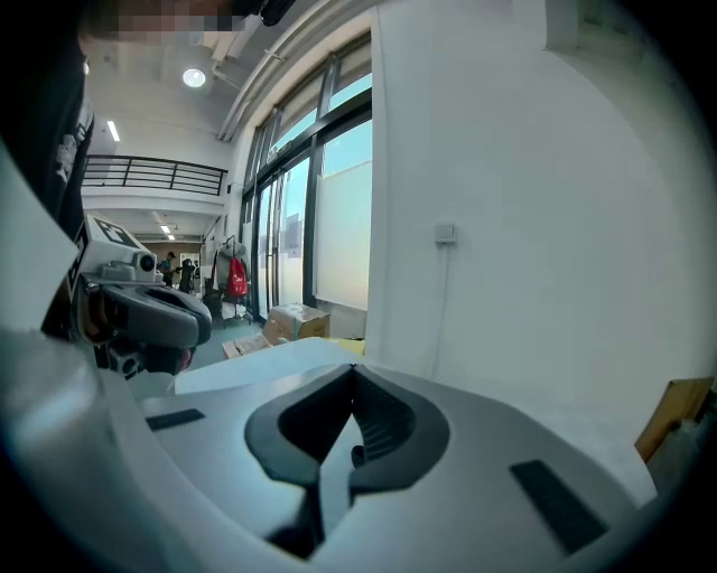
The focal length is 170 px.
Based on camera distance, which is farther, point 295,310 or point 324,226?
point 324,226

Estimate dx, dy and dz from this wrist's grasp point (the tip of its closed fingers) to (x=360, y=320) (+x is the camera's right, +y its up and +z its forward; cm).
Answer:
(2.8, -31.0, 146.4)

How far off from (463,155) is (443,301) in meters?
0.667

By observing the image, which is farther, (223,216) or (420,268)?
(223,216)

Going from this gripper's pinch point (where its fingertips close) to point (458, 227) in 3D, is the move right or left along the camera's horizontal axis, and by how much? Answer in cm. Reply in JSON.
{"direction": "right", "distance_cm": 42.9}

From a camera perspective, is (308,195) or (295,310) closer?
(295,310)

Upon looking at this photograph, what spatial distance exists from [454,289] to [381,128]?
98.1cm

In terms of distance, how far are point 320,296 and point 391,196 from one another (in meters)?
1.235

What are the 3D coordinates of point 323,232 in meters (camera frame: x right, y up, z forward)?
(-0.351, 0.509, 1.641)

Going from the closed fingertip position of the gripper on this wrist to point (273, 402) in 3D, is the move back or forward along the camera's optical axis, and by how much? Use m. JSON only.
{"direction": "back", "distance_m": 0.047}

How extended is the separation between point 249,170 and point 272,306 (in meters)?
3.496

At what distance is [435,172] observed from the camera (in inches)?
25.78

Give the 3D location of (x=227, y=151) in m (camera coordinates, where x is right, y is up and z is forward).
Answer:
(-3.712, 3.749, 3.341)

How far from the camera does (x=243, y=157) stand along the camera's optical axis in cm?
313.2

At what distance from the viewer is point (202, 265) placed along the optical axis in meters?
3.253

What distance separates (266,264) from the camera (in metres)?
2.324

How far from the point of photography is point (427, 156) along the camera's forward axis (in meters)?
0.663

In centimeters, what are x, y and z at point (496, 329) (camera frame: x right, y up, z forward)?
(55.8, -19.0, 55.1)

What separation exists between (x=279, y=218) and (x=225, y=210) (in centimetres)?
264.7

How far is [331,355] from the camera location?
61.8 cm

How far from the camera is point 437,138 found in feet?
2.030

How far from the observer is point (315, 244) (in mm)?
1717

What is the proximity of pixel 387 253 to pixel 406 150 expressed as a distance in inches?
21.95

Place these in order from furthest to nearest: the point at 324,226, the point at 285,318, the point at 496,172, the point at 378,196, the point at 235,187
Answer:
the point at 235,187 → the point at 324,226 → the point at 285,318 → the point at 378,196 → the point at 496,172

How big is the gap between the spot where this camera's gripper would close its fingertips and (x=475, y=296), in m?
0.694

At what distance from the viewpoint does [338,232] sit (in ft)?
4.938

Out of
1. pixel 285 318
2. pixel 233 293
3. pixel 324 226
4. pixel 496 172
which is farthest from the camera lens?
pixel 233 293
